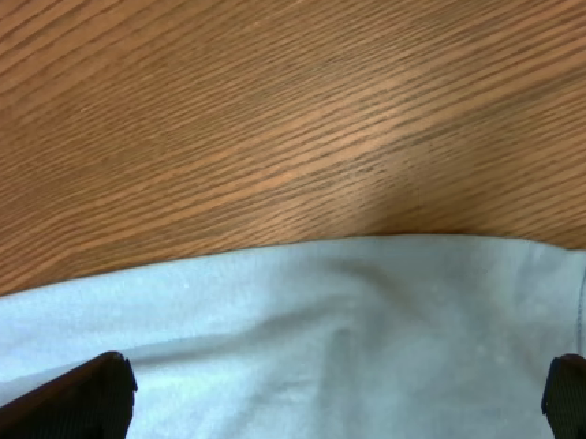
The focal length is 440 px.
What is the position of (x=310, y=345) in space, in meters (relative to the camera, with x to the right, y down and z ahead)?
(0.010, 0.065, 0.229)

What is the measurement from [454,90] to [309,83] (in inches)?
2.82

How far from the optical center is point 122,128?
249 millimetres

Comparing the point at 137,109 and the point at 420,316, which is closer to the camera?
the point at 420,316

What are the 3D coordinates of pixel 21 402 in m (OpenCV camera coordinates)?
(-0.042, 0.029, 0.074)

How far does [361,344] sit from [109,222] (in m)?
0.151

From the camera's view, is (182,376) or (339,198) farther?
(182,376)

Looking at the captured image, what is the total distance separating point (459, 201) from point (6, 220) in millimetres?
251

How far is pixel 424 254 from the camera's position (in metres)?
0.214

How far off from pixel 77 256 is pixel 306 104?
15.3 cm

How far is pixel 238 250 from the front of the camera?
237mm

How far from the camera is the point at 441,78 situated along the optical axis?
208 mm

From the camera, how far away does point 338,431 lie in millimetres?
226

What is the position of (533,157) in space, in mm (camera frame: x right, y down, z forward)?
(115, -30, 200)

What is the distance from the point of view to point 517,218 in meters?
0.204

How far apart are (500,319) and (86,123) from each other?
0.241 m

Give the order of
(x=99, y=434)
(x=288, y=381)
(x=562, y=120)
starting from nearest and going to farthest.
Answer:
1. (x=99, y=434)
2. (x=562, y=120)
3. (x=288, y=381)

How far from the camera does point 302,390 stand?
0.230m

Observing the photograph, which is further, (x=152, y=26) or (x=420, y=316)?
(x=152, y=26)

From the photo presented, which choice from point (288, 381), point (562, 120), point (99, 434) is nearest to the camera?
point (99, 434)

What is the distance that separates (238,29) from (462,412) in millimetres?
224

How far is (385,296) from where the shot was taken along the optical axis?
22.0cm

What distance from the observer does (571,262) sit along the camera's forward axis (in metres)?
0.196
